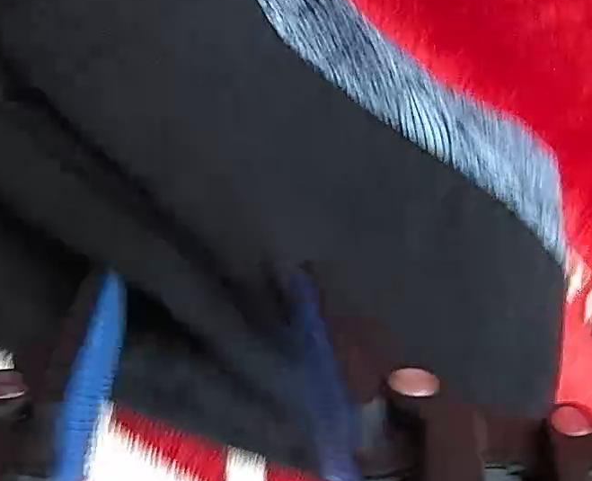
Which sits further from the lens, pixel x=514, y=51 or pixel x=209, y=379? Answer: Pixel x=514, y=51
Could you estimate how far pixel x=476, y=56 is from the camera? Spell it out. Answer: Thirty centimetres
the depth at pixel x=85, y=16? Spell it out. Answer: Eleven centimetres
